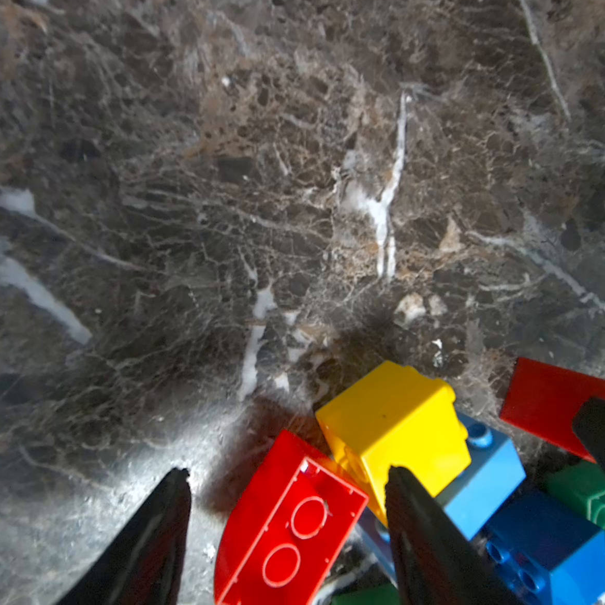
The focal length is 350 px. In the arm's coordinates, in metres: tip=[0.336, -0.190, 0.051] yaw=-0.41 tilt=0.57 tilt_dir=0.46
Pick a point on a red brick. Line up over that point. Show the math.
Red brick: pixel (289, 521)
Going straight down, the gripper lands at: (246, 428)
Error right in the image ≈ 0.007 m
Error up in the image ≈ -0.022 m
Image right, in the arm's axes = (cos(yaw), sin(yaw)) = (cos(-0.41), sin(-0.41)) = (0.917, -0.399)
Image up, in the arm's axes = (-sin(yaw), cos(yaw)) = (0.399, 0.917)
Move = error right × image right + error up × image up = 0.007 × (0.917, -0.399) + (-0.022) × (0.399, 0.917) = (-0.002, -0.023) m
Target = tip + move = (0.336, -0.190) + (-0.002, -0.023) = (0.334, -0.213) m
Length of the move = √((-0.002)² + (-0.023)²) = 0.023 m
Already lined up (within 0.02 m)? 0.023 ≥ 0.02, so no
